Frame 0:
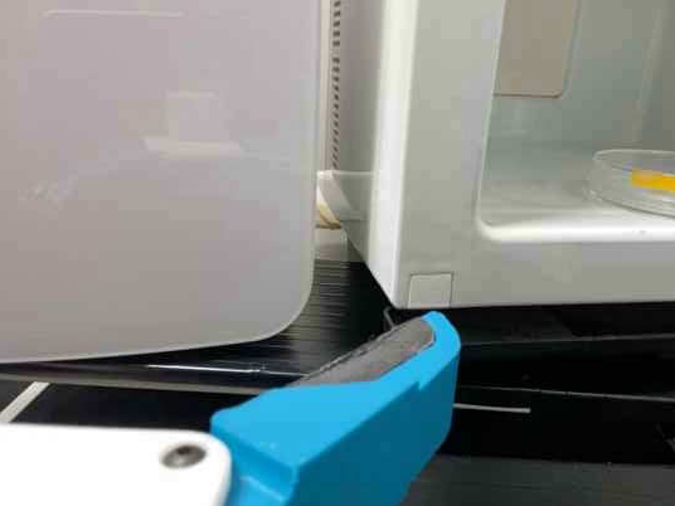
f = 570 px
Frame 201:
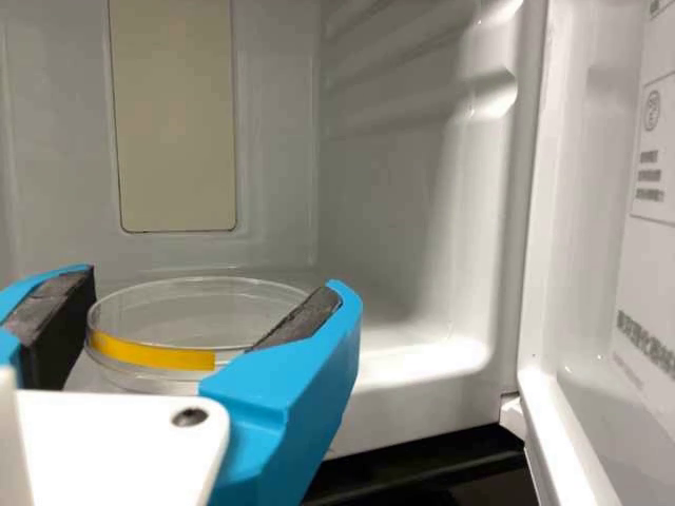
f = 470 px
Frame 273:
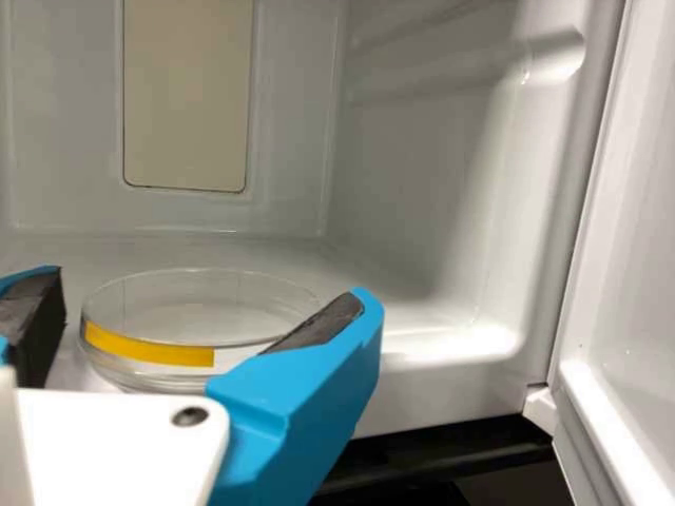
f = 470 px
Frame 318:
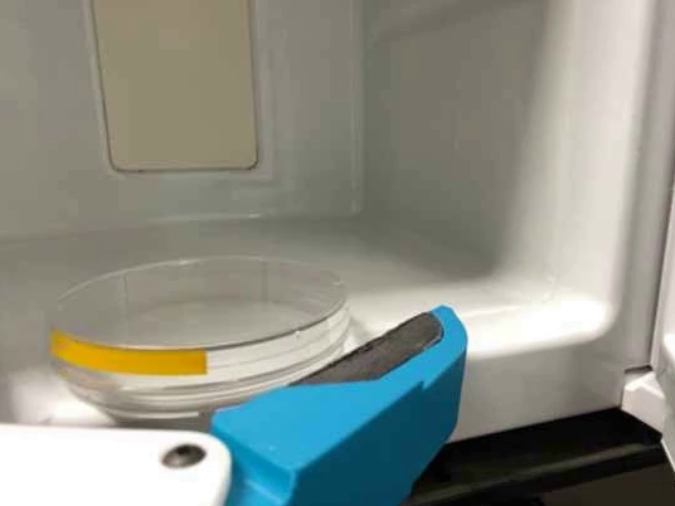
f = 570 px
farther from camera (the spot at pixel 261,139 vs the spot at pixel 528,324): spot at pixel 261,139
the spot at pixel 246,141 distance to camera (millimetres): 344
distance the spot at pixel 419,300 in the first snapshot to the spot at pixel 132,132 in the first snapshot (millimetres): 130
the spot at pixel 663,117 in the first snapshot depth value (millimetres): 436
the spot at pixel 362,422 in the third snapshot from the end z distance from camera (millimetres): 191
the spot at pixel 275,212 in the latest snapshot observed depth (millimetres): 361
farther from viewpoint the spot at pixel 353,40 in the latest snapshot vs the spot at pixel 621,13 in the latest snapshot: spot at pixel 353,40 in the latest snapshot
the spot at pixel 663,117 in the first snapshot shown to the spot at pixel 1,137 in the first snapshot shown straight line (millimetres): 441
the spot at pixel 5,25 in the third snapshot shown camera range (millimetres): 283
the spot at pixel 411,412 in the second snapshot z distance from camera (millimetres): 199
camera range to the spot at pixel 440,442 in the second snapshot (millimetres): 209
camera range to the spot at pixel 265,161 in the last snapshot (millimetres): 351
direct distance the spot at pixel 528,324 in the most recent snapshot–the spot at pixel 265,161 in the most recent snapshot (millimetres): 215
